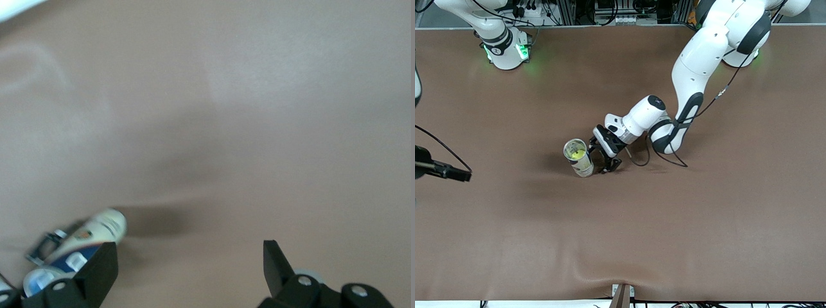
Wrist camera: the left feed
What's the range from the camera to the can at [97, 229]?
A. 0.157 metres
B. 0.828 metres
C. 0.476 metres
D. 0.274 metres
C. 0.476 metres
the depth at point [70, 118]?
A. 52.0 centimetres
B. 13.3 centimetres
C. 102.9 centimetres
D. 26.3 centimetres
A. 52.0 centimetres
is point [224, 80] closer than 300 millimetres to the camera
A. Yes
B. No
B. No
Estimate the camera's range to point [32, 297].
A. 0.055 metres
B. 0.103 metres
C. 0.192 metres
B. 0.103 metres
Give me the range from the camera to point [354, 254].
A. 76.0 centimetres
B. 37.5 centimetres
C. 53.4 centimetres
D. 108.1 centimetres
C. 53.4 centimetres
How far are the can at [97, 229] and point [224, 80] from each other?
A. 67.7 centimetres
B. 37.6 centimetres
B. 37.6 centimetres
